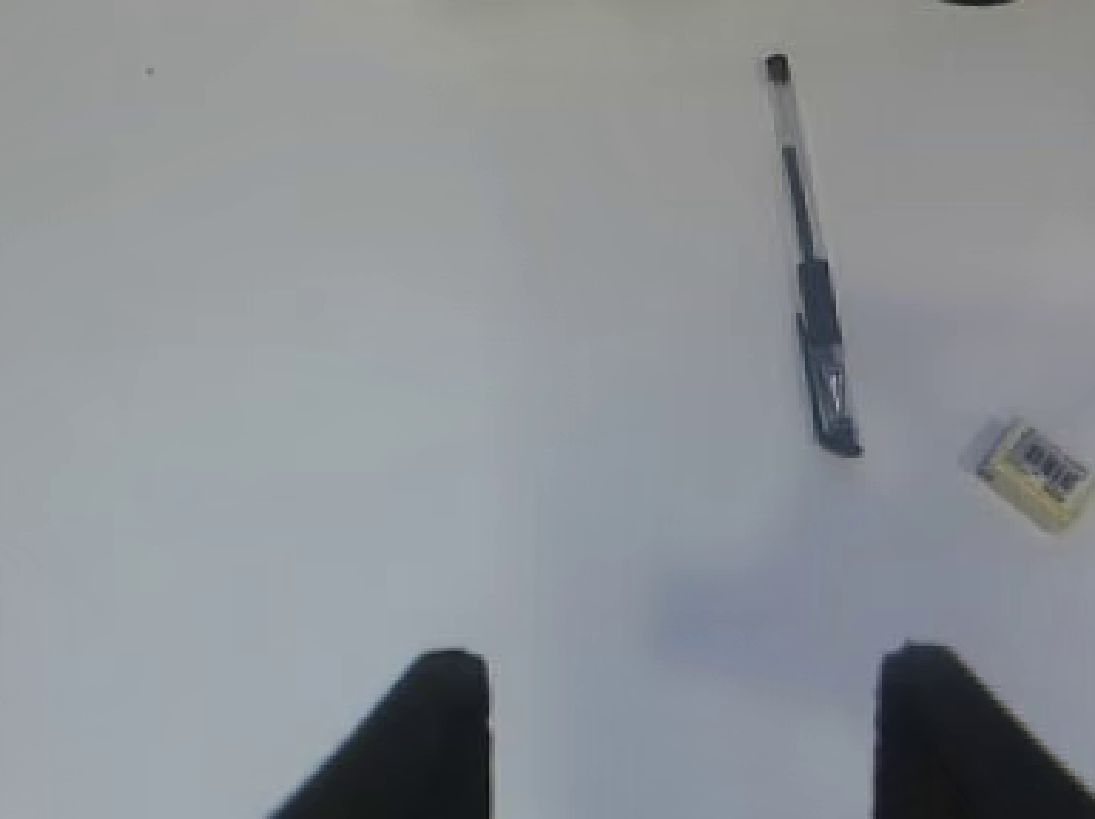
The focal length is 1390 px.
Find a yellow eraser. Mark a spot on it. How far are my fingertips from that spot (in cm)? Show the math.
Where the fingertips would meet: pixel (686, 748), depth ≈ 12.0 cm
Yellow eraser: pixel (1031, 467), depth ≈ 43.7 cm
Forward = object depth - fingertip depth = 43.7 - 12.0 = 31.7 cm
Right of the fingertips ≈ 11.3 cm
Down from the fingertips ≈ -0.4 cm
Distance = √(forward² + right² + down²) = √(31.7² + 11.3² + (-0.4)²) = 33.7 cm
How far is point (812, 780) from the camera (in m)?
0.397
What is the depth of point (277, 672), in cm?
38.3
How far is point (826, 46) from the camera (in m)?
0.502
